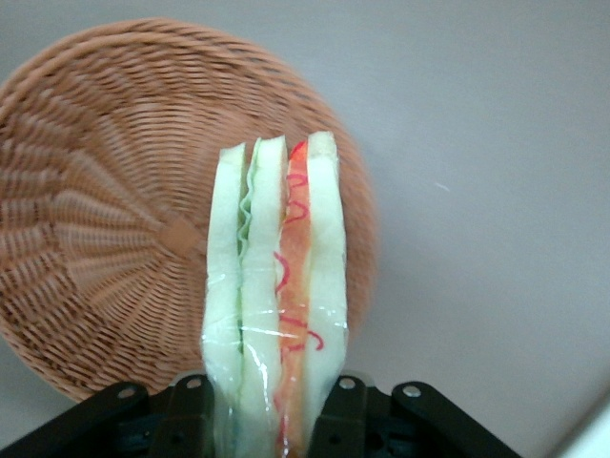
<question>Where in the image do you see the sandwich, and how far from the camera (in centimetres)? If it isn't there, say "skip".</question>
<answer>(277,297), 12.0 cm</answer>
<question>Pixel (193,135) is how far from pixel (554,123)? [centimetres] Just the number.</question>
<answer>28.0</answer>
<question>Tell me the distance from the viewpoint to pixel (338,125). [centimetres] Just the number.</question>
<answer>23.6</answer>
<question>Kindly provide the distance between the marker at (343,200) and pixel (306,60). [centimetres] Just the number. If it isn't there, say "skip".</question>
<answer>skip</answer>
